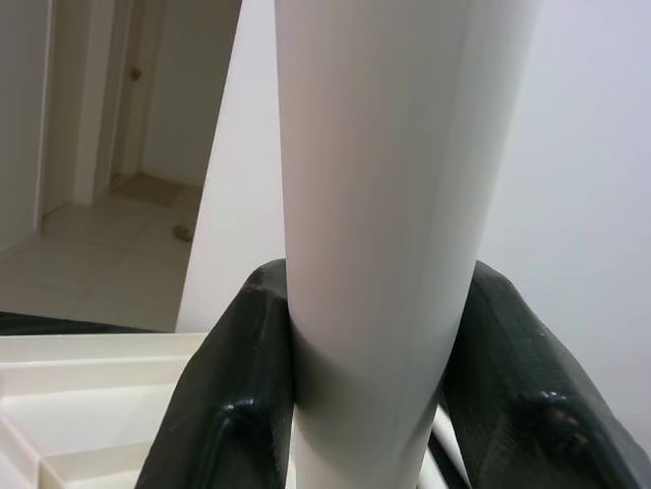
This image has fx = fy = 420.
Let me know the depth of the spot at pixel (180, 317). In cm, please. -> ~51.3cm.
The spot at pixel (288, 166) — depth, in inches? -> ~2.4in.
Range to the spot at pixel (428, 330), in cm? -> ~6.3cm.
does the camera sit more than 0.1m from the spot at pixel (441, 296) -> No.
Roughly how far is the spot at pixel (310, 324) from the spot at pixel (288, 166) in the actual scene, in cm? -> ~2.5cm.
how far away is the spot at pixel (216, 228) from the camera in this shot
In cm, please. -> ~49.8cm.
